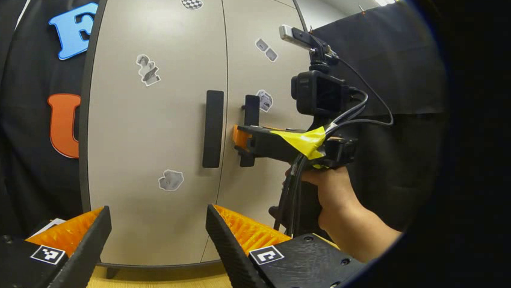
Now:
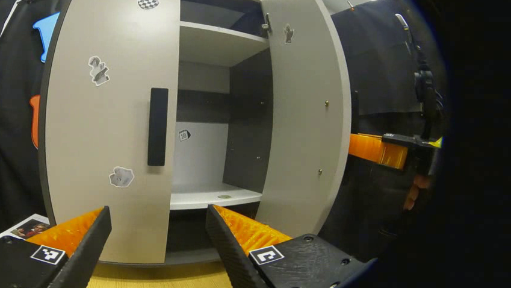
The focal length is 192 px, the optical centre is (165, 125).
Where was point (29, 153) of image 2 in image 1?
[49, 154]
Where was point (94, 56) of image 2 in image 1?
[142, 55]
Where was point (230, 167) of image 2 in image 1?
hidden
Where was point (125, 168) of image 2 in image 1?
[175, 171]
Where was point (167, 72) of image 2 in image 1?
[216, 73]
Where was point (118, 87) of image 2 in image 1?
[169, 87]
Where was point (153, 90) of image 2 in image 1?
[208, 92]
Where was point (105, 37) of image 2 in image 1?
[151, 35]
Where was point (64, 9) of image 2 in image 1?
[101, 4]
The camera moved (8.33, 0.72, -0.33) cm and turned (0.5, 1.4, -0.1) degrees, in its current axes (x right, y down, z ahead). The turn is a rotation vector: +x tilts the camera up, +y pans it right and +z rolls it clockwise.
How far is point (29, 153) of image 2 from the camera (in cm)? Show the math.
Same point in image 1: (49, 154)
Lens distortion: too large to triangulate
Depth by eye ≈ 64.3 cm
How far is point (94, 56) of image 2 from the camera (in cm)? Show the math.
Same point in image 1: (142, 55)
Lens distortion: too large to triangulate
Depth by eye ≈ 32.2 cm
